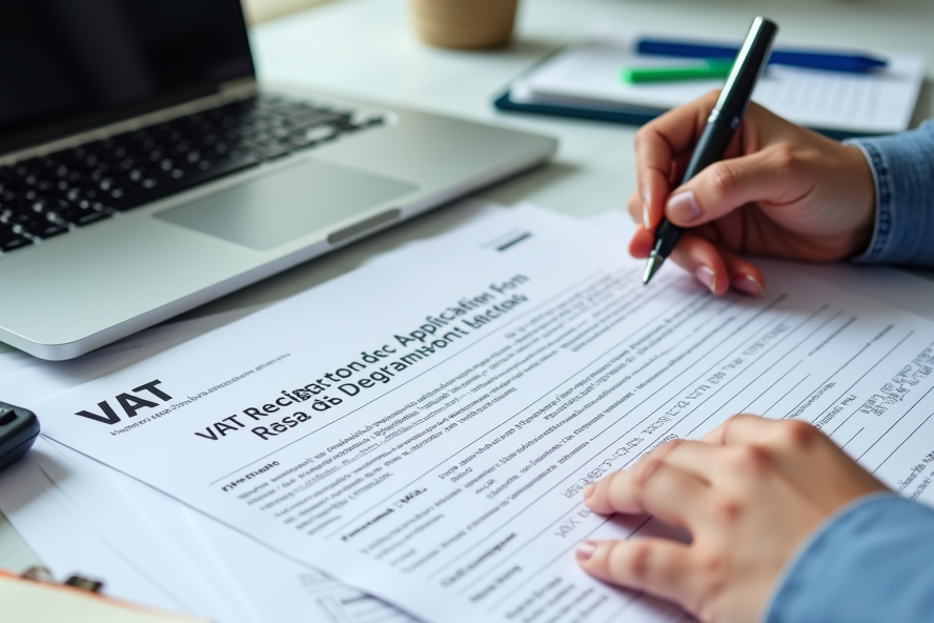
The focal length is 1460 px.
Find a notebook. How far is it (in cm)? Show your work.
Position in the image: (777, 88)
Edges: (519, 79), (916, 98)
Span in pixels = √((916 − 519)² + (98 − 79)²) = 397 px
Physical span ≈ 20.4 cm
Distance from the camera = focal length × physical span ÷ span in pixels = 1460 × 20.4 ÷ 397 = 75.0 cm
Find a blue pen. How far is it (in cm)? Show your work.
Position in the image: (773, 58)
Edges: (635, 47), (886, 64)
Span in pixels = √((886 − 635)² + (64 − 47)²) = 252 px
Physical span ≈ 13.3 cm
Distance from the camera = focal length × physical span ÷ span in pixels = 1460 × 13.3 ÷ 252 = 77.1 cm
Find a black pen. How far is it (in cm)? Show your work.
Position in the image: (719, 125)
Edges: (645, 282), (769, 21)
Span in pixels = √((769 − 645)² + (282 − 21)²) = 289 px
Physical span ≈ 11.7 cm
Distance from the camera = focal length × physical span ÷ span in pixels = 1460 × 11.7 ÷ 289 = 59.1 cm
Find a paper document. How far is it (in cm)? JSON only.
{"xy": [457, 444], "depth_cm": 48.9}
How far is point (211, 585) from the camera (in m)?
0.443
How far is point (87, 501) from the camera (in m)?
0.470
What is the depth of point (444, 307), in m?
0.567
